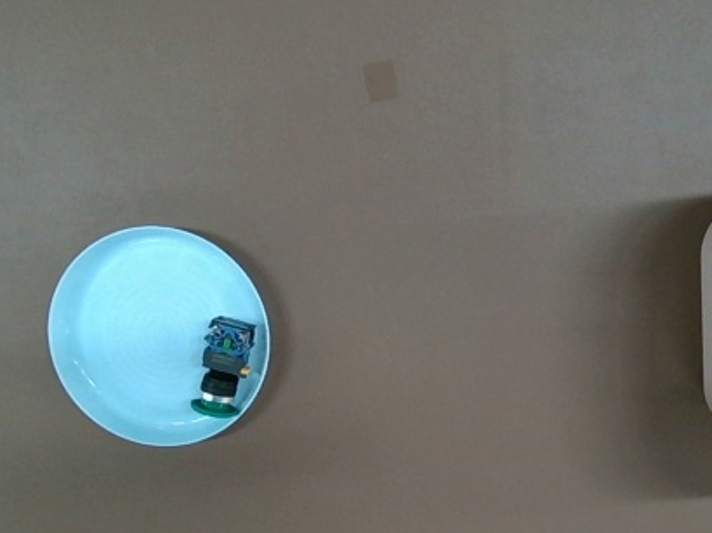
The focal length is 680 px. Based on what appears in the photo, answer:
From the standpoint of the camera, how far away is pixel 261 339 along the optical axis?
1.834 ft

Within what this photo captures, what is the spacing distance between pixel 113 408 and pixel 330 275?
223 millimetres

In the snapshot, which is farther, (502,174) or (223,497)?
(223,497)

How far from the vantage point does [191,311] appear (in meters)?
0.57

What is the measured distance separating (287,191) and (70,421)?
278 millimetres

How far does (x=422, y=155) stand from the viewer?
547mm

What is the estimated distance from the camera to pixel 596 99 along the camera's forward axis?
1.747 ft

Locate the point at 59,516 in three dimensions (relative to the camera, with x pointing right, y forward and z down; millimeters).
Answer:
(-267, 597, 225)

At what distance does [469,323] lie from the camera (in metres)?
0.56

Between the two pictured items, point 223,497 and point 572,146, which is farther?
point 223,497

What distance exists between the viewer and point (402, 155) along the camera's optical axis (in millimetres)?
548

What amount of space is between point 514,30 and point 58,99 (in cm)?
36.8

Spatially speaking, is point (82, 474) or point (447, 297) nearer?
point (447, 297)

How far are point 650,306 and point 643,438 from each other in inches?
4.47

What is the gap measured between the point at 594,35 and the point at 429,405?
0.32 metres

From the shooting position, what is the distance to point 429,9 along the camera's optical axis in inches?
21.15

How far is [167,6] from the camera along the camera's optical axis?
1.813 feet

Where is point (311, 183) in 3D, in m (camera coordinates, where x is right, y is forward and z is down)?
(-0.035, 0.555, -0.066)

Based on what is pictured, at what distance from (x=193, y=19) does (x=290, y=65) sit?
8.4 cm

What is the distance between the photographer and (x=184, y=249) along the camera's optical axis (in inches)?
22.20

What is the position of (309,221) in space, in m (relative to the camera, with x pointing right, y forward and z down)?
(-0.037, 0.558, -0.036)
